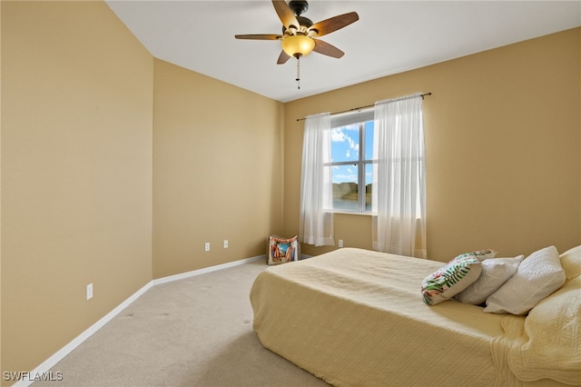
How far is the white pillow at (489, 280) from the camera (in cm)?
149.2
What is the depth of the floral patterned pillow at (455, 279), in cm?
150.8
